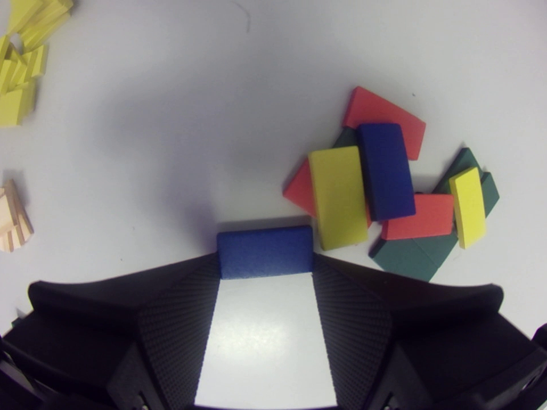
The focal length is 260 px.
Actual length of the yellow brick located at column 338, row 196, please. Around 42 mm, longest side.
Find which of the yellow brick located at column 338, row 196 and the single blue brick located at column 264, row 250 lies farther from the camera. The farther one is the single blue brick.
